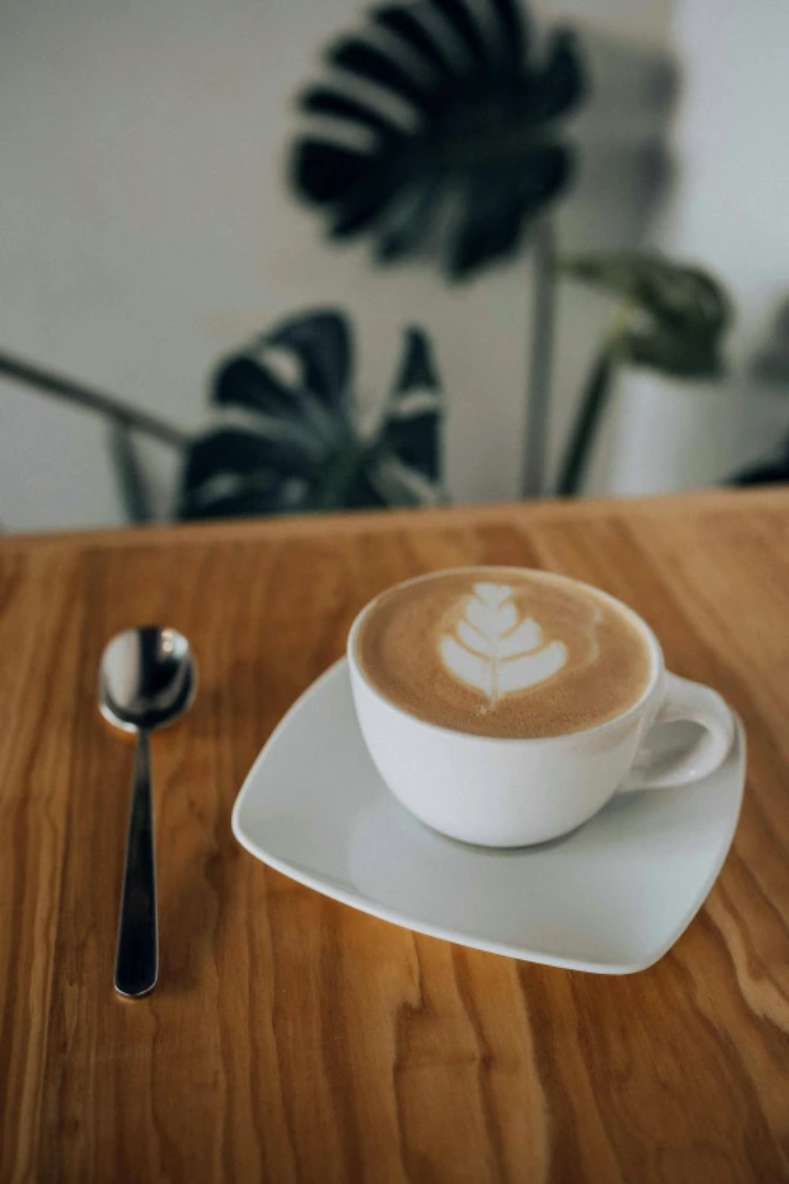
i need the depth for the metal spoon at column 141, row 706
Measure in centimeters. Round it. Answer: Approximately 49 cm
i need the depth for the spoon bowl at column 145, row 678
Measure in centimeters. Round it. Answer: Approximately 50 cm
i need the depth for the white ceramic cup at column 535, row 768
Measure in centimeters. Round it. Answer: Approximately 40 cm
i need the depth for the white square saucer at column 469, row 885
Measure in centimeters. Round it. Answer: Approximately 41 cm
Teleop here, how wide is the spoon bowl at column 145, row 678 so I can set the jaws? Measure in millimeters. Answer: Approximately 34 mm
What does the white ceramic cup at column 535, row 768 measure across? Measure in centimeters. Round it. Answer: Approximately 10 cm
